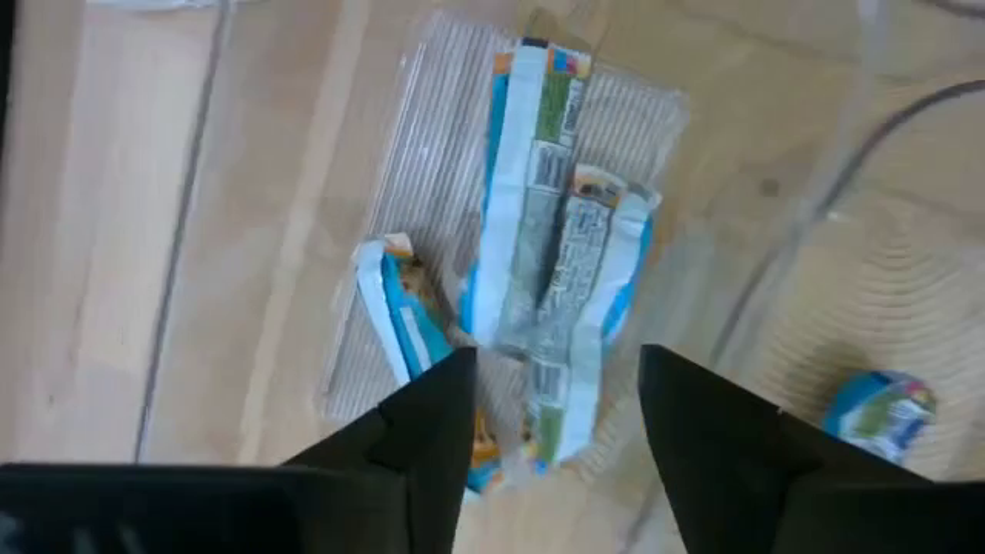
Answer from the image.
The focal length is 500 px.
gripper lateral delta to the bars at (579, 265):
2.3cm right.
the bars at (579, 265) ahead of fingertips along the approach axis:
9.8cm.
